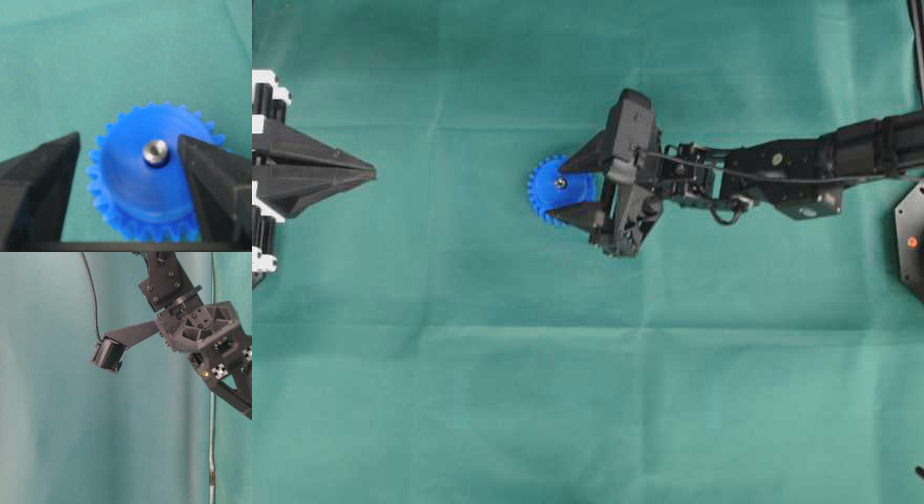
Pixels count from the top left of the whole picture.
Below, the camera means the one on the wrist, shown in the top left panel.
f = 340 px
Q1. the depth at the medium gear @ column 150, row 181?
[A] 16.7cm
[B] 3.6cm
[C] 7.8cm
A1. A

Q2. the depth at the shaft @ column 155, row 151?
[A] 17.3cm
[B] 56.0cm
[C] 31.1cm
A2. A

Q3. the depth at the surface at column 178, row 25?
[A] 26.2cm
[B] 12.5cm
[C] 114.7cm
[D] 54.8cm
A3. A

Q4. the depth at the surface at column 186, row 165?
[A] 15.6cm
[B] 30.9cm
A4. A

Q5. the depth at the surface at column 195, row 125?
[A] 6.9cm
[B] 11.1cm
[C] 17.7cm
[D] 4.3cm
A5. C

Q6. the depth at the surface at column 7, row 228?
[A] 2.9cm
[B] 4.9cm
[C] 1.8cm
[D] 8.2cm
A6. D

